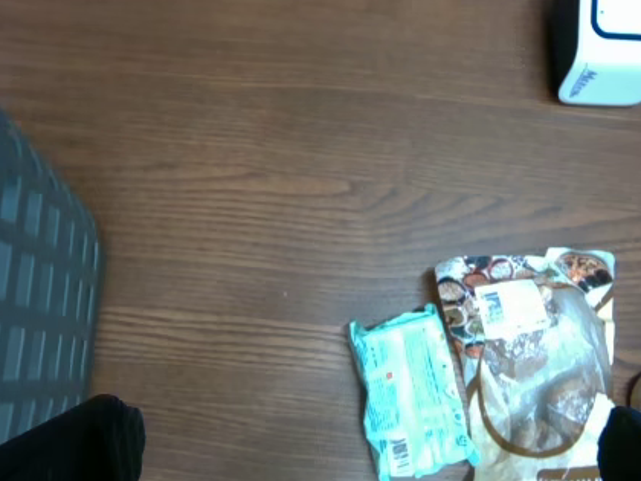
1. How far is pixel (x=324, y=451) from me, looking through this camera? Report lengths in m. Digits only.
0.370
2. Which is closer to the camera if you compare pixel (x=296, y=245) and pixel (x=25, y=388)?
pixel (x=25, y=388)
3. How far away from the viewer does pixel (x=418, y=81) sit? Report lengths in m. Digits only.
0.452
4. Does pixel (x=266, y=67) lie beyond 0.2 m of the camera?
yes
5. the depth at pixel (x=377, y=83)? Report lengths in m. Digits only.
0.452
